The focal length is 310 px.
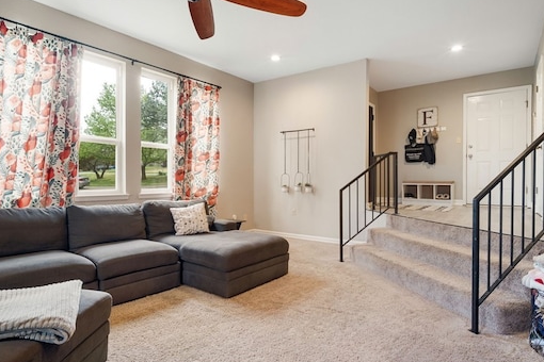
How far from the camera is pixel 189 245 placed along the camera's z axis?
3.17 m

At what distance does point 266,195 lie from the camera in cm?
585

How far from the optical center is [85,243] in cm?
312

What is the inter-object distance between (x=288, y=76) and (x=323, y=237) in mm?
2909

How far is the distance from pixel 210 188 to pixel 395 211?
287 cm

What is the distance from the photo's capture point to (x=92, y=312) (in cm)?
165

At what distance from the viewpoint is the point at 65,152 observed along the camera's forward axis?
3.52m

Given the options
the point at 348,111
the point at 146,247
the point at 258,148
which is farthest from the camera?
the point at 258,148

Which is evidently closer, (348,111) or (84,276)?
(84,276)

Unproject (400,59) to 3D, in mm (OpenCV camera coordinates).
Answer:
(2000, -1879, 4725)

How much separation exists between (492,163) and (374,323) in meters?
4.71

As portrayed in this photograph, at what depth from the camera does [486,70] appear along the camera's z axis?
519 cm

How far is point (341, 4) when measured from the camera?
326cm

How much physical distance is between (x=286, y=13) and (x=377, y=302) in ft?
7.89

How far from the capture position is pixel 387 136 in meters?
6.53

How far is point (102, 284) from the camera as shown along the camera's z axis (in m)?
2.66

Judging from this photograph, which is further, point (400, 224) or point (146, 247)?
point (400, 224)

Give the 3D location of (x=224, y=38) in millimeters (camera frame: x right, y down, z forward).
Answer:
(-592, -1830, 4174)

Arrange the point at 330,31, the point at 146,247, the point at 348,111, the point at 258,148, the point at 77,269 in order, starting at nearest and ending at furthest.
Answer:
1. the point at 77,269
2. the point at 146,247
3. the point at 330,31
4. the point at 348,111
5. the point at 258,148

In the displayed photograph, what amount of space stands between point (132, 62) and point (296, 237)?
355 cm

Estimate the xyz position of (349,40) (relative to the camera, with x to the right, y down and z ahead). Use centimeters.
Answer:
(104, -184, 411)

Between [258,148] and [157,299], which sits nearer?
[157,299]

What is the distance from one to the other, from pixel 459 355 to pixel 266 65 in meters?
4.63
